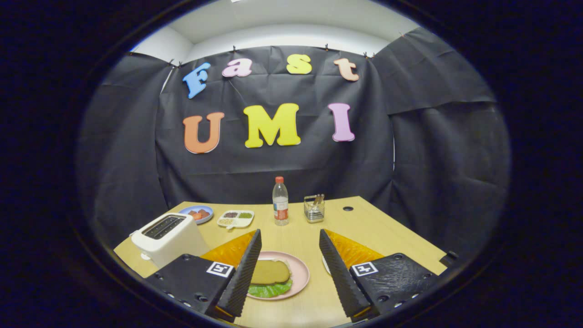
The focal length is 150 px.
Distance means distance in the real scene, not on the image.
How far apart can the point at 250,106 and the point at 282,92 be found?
0.24 metres

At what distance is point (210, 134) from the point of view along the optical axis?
83.7cm

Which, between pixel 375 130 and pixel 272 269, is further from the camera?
pixel 375 130

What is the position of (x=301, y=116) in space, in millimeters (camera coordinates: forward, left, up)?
(906, -36, 372)

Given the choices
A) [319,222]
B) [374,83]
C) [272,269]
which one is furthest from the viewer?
[374,83]

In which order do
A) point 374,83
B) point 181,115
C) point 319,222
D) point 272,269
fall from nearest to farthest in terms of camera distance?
point 272,269
point 319,222
point 181,115
point 374,83

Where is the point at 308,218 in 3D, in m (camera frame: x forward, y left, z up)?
(0.593, -0.055, -0.257)

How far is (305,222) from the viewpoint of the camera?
1.978 feet

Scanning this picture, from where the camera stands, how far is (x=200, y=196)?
2.771 feet

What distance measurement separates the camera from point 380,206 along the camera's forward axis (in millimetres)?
974

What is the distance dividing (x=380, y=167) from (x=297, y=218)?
2.408ft

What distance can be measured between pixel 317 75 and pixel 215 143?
0.91 meters

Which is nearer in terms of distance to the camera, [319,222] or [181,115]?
[319,222]

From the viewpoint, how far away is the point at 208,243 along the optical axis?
1.314ft

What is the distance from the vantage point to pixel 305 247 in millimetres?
417

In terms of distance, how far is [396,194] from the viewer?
35.50 inches

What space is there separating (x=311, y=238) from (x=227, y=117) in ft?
3.02

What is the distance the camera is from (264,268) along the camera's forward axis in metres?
0.29

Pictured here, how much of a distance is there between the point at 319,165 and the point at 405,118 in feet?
2.47

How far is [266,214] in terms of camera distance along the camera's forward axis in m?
0.69

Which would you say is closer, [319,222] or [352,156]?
[319,222]

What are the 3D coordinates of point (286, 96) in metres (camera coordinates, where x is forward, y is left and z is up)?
(0.876, 0.060, 0.534)

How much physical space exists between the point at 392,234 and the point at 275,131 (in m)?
0.89
